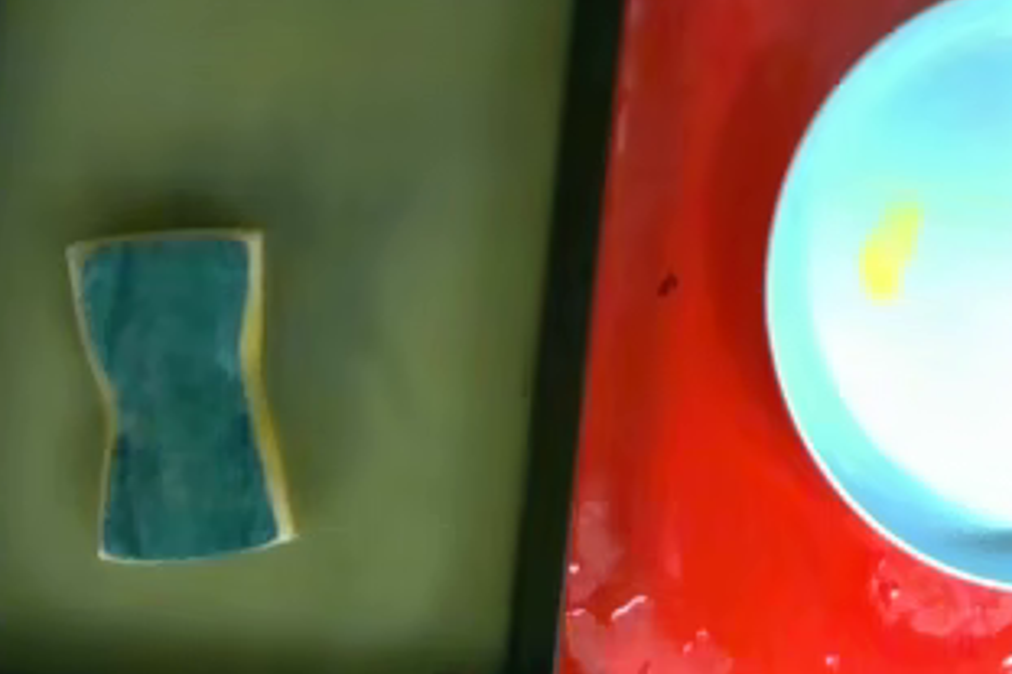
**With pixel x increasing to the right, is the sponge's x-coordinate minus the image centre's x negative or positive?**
negative

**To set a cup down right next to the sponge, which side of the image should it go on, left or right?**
left

